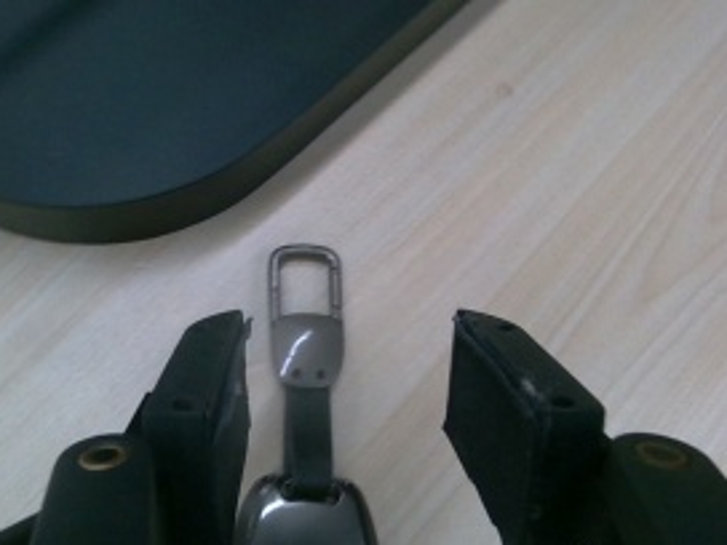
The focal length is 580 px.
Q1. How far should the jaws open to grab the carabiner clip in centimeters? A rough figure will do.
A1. 2 cm

